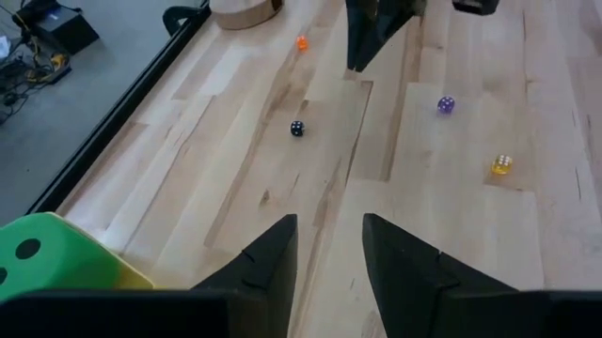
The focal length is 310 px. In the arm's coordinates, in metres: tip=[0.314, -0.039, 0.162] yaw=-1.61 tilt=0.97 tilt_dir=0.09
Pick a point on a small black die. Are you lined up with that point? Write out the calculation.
Small black die: pixel (297, 127)
Where the gripper would land if it went straight down: (356, 315)
Gap right in the picture: about -0.050 m
Gap up in the picture: about 0.211 m
Picture right, in the arm's axes = (cos(yaw), sin(yaw)) = (cos(-1.61), sin(-1.61)) = (-0.039, -0.999)
Picture up, in the arm's axes = (-sin(yaw), cos(yaw)) = (0.999, -0.039)
Move = gap right * picture right + gap up * picture up = -0.050 * (-0.039, -0.999) + 0.211 * (0.999, -0.039) = (0.213, 0.042) m
Goal = tip + move = (0.314, -0.039) + (0.213, 0.042) = (0.527, 0.003) m
Length of the move = sqrt(0.213^2 + 0.042^2) = 0.217 m
Lined up (within 0.02 m)? 0.217 >= 0.02, so no
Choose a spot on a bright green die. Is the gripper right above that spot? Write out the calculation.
Bright green die: pixel (53, 258)
Where the gripper would land if it went straight down: (356, 315)
Gap right in the picture: about -0.232 m
Gap up in the picture: about 0.033 m
Picture right, in the arm's axes = (cos(yaw), sin(yaw)) = (cos(-1.61), sin(-1.61)) = (-0.039, -0.999)
Picture up, in the arm's axes = (-sin(yaw), cos(yaw)) = (0.999, -0.039)
Move = gap right * picture right + gap up * picture up = -0.232 * (-0.039, -0.999) + 0.033 * (0.999, -0.039) = (0.042, 0.230) m
Goal = tip + move = (0.314, -0.039) + (0.042, 0.230) = (0.356, 0.191) m
Length of the move = sqrt(0.042^2 + 0.230^2) = 0.234 m
Lined up (within 0.02 m)? 0.234 >= 0.02, so no
